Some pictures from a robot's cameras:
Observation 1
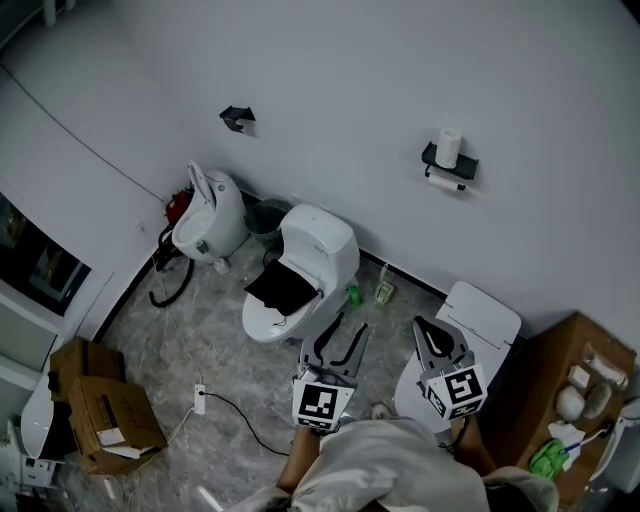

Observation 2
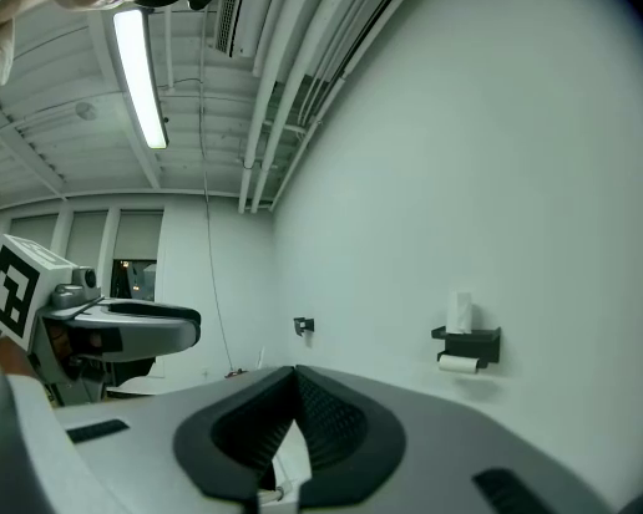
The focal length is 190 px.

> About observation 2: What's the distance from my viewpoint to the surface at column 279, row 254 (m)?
Estimated at 2.23 meters.
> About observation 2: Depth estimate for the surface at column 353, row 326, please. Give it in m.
The camera is 0.93 meters from the surface at column 353, row 326.
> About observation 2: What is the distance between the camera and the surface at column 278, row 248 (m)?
2.31 meters, roughly.
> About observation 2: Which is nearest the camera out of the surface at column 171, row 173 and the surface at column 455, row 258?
The surface at column 455, row 258 is closest.
